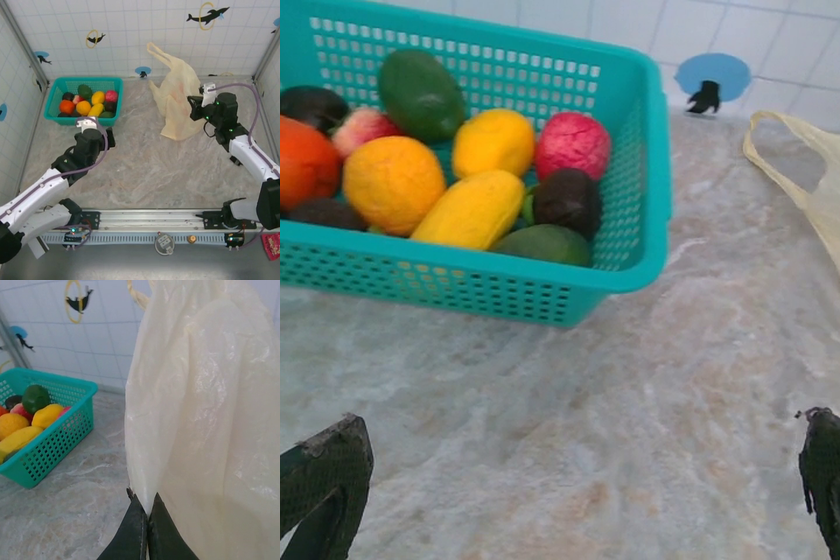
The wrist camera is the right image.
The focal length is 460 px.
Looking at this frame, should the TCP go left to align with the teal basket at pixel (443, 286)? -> yes
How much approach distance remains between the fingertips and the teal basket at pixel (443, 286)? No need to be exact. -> Close to 7 in.
